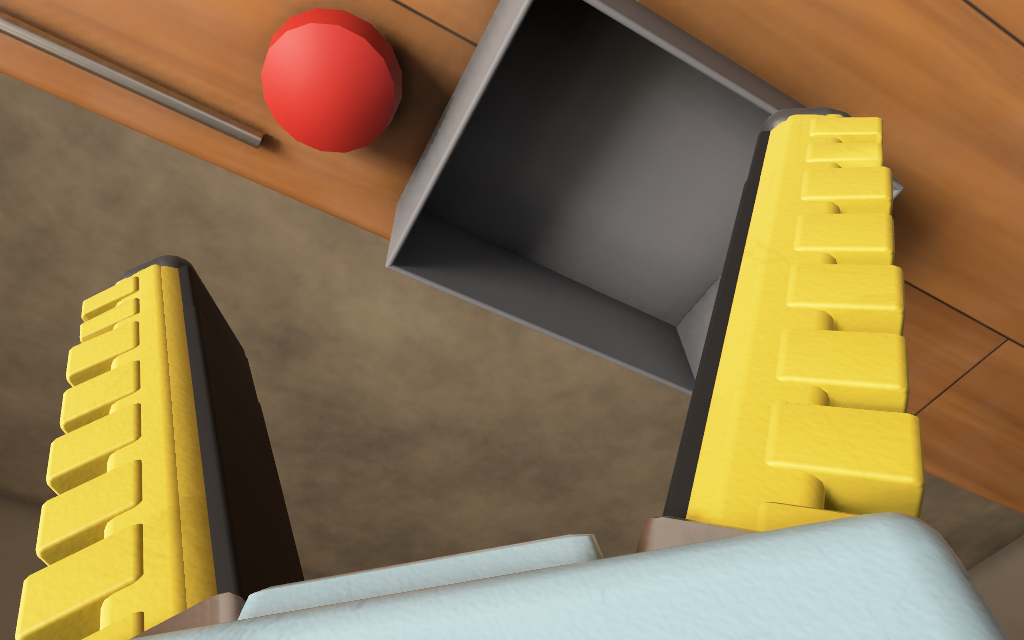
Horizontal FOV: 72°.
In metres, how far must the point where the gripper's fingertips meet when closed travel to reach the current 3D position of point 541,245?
0.243

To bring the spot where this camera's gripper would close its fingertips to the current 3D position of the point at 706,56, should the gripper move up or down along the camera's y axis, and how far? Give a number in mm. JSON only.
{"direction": "up", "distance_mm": 93}

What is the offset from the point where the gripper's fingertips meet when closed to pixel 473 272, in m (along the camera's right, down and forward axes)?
(-0.012, -0.009, 0.207)

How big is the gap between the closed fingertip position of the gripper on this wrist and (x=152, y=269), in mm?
61

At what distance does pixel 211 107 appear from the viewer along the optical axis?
12.99 inches

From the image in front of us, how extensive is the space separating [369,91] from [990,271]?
0.356 metres

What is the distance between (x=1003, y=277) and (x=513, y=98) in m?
0.302

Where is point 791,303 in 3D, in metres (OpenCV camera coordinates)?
(0.033, -0.002, 0.083)

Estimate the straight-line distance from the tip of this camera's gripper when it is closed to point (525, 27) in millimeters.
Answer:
207

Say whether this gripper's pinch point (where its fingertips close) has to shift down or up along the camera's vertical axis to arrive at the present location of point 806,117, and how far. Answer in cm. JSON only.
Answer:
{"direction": "up", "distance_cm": 2.0}

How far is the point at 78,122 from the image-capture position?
1092mm

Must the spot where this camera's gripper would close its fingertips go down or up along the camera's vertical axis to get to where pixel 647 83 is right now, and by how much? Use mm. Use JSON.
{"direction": "up", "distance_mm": 96}

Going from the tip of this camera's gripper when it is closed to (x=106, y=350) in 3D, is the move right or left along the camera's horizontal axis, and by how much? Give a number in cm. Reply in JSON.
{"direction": "left", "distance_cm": 5.7}

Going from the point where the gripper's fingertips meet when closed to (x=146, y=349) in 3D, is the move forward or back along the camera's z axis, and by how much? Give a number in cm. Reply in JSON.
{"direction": "back", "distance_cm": 3.0}

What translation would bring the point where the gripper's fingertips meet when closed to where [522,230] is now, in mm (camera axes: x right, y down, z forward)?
(12, -33, 234)

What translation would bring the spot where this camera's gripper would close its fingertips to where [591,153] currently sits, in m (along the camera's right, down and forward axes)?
(0.046, -0.068, 0.209)

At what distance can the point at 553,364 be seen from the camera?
1429 millimetres

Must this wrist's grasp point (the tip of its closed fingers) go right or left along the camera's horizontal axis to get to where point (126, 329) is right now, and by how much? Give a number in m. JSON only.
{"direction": "left", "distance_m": 0.056}

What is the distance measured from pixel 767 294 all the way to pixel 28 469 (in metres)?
1.863

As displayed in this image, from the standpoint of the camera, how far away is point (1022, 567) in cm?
182.1
